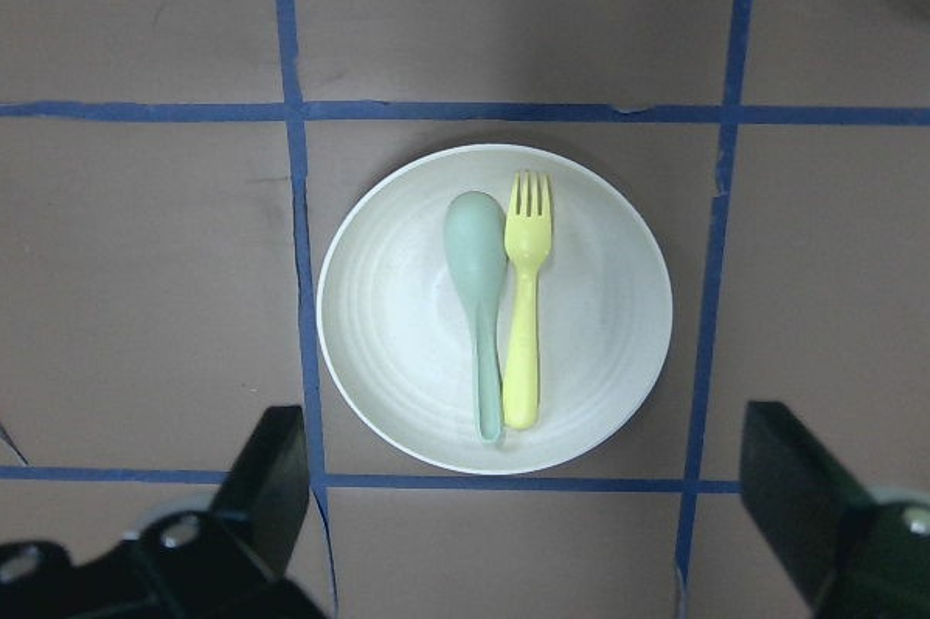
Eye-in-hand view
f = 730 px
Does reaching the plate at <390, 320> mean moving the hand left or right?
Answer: Left, that's it.
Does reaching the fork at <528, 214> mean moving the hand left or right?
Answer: Right, that's it.
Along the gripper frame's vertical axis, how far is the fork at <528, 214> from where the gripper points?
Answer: Nudge it 0.2 in up.
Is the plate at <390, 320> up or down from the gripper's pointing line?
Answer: Move down.
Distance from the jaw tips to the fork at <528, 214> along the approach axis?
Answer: It's 9.6 in.
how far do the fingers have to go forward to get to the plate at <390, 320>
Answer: Approx. 10.2 in.
